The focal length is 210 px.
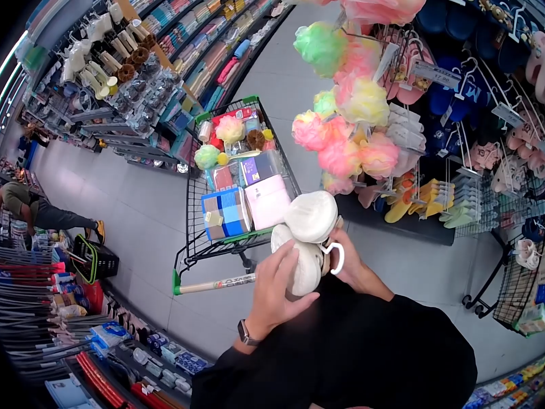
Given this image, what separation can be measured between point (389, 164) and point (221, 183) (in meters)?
0.71

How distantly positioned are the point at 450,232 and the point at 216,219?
5.763ft

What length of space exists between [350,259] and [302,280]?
97 mm

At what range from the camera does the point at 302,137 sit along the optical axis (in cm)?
60.3

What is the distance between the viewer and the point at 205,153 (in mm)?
929

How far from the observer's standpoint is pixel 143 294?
1.83 meters

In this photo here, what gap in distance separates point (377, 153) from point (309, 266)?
39.7 cm

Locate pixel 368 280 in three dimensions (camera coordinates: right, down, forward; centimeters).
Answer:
(17.7, 14.5, 34.6)

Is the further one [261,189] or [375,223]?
[375,223]

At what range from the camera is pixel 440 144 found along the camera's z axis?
662 mm

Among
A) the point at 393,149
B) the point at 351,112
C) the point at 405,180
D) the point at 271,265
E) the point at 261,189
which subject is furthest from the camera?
the point at 405,180

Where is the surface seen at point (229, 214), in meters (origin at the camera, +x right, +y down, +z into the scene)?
(-0.180, 0.042, 0.862)

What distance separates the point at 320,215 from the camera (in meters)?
0.31

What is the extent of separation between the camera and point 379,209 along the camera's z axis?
1.28m

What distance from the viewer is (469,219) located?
0.98 metres

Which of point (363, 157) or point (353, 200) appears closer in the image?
point (363, 157)

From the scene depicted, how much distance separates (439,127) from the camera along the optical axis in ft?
2.08

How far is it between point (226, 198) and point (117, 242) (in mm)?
2172

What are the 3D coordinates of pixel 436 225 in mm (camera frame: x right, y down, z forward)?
(1256, 172, 1250)

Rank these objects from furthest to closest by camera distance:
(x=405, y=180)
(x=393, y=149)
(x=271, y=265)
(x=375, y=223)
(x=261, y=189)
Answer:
1. (x=375, y=223)
2. (x=405, y=180)
3. (x=261, y=189)
4. (x=393, y=149)
5. (x=271, y=265)

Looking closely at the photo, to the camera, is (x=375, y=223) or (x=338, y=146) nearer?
(x=338, y=146)

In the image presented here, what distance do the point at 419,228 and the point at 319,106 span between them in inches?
47.91

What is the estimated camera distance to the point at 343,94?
369mm
